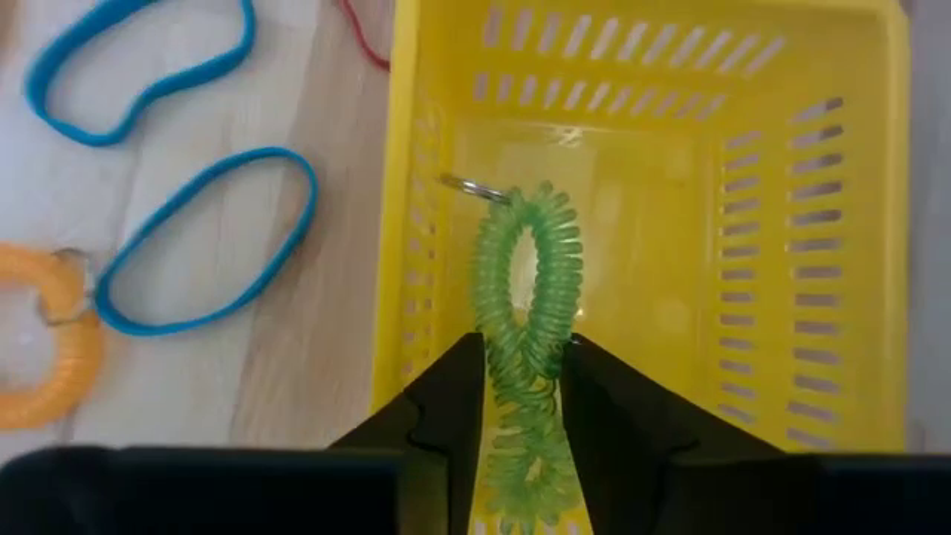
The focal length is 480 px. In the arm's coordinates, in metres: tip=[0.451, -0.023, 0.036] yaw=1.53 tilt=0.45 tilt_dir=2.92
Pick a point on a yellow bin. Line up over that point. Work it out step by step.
Yellow bin: pixel (705, 112)
Where the gripper would land: (521, 352)
Error right in the picture: about 0.063 m
Error up in the picture: about 0.071 m
Picture right, in the arm's axes = (cos(yaw), sin(yaw)) = (cos(1.53), sin(1.53)) = (0.041, 0.999)
Picture up, in the arm's axes = (-sin(yaw), cos(yaw)) = (-0.999, 0.041)
Move = error right * picture right + error up * picture up = 0.063 * (0.041, 0.999) + 0.071 * (-0.999, 0.041) = (-0.068, 0.066) m
Goal = tip + move = (0.451, -0.023) + (-0.068, 0.066) = (0.383, 0.043) m
Distance to move = sqrt((-0.068)^2 + 0.066^2) = 0.095 m
Lined up to begin with (within 0.02 m)? 0.095 >= 0.02, so no
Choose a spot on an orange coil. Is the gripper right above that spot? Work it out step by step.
Orange coil: pixel (34, 406)
Where the gripper would land: (521, 352)
Error right in the picture: about -0.136 m
Error up in the picture: about -0.020 m
Picture right, in the arm's axes = (cos(yaw), sin(yaw)) = (cos(1.53), sin(1.53)) = (0.041, 0.999)
Picture up, in the arm's axes = (-sin(yaw), cos(yaw)) = (-0.999, 0.041)
Move = error right * picture right + error up * picture up = -0.136 * (0.041, 0.999) + (-0.020) * (-0.999, 0.041) = (0.014, -0.137) m
Goal = tip + move = (0.451, -0.023) + (0.014, -0.137) = (0.465, -0.160) m
Distance to move = sqrt(0.014^2 + (-0.137)^2) = 0.138 m
Lined up (within 0.02 m)? 0.138 >= 0.02, so no
